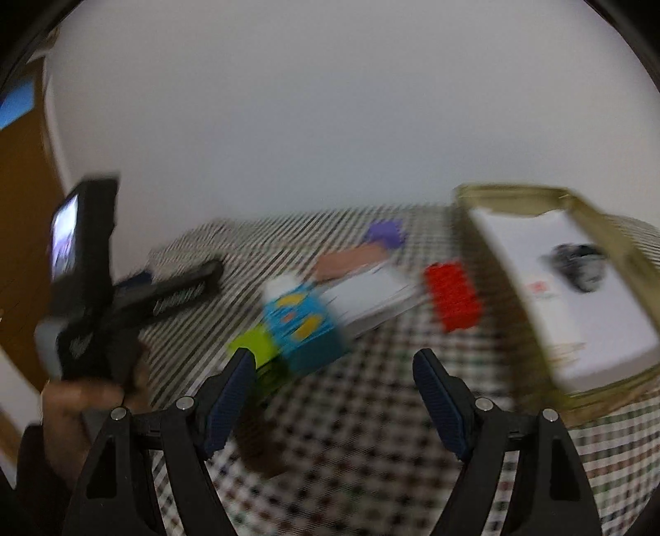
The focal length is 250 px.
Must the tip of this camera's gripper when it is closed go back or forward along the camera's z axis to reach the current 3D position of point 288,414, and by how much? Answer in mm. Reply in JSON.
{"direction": "forward", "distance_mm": 27}

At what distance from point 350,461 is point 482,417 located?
0.09 metres

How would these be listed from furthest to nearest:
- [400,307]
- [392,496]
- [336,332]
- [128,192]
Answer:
[128,192] → [400,307] → [336,332] → [392,496]

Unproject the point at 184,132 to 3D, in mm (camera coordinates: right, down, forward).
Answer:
(-334, -347, 425)

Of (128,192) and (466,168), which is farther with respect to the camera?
(128,192)

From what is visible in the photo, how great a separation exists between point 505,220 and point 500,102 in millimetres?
182

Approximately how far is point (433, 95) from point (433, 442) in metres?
0.40

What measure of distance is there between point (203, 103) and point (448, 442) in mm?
603

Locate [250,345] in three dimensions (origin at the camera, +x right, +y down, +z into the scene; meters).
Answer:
(-0.059, 0.043, 0.173)

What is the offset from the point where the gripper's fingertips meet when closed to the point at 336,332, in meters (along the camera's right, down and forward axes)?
(0.002, -0.004, 0.046)

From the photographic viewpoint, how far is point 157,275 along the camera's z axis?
1.397 feet

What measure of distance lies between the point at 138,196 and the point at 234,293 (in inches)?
25.26

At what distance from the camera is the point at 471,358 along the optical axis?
0.15 metres

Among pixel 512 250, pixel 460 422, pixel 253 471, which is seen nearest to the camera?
pixel 460 422

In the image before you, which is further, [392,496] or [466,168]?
[466,168]

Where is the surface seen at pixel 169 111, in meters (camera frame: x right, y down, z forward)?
(-0.377, -0.403, 0.395)

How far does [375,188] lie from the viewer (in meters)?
0.39

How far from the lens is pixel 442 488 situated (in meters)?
0.09

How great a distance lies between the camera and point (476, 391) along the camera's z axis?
13.4cm

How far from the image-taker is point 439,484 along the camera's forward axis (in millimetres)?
96

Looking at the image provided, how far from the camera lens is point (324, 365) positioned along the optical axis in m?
0.18

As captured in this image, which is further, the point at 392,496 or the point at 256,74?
the point at 256,74

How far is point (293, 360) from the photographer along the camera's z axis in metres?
0.17

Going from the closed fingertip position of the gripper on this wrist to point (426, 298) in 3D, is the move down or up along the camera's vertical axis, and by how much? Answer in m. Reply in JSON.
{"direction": "up", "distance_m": 0.025}

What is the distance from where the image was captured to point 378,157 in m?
0.36

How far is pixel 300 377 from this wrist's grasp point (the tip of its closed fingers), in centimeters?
6.4

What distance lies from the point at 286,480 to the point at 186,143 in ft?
2.05
